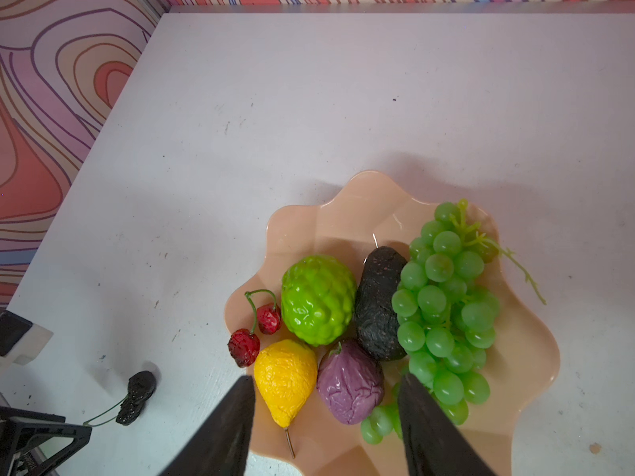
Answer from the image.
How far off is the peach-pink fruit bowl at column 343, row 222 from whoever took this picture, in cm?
27.0 centimetres
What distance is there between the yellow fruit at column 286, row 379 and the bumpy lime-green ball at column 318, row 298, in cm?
6.3 centimetres
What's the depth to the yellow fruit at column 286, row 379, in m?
0.210 metres
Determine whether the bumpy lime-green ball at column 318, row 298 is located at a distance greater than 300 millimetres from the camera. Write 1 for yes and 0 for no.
0
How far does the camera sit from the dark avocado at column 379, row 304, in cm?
21.4 centimetres
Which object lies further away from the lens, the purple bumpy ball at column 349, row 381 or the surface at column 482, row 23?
the surface at column 482, row 23
